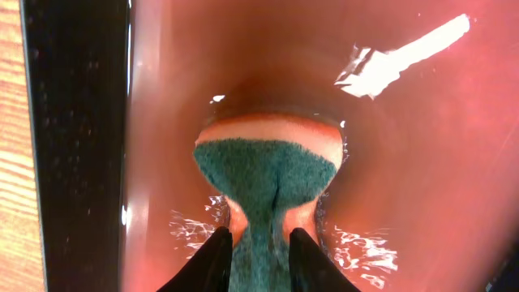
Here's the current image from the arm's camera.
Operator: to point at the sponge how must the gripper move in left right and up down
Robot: 0.2 cm to the right, 3.2 cm up
